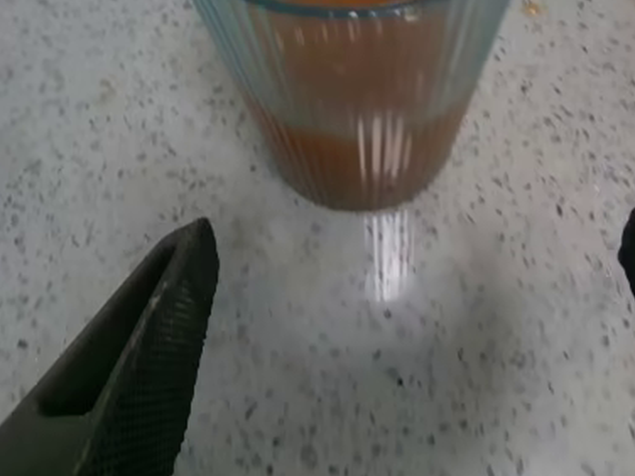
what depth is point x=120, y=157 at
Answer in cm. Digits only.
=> 21.9
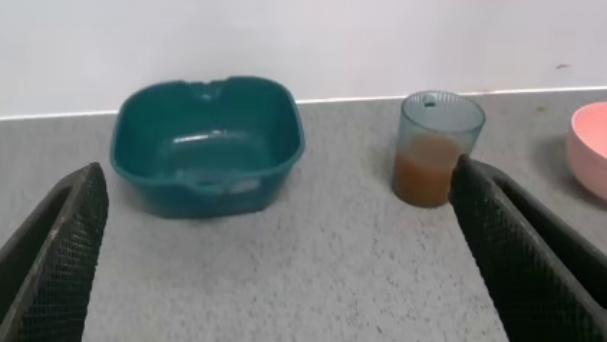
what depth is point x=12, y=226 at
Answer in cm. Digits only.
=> 49.2
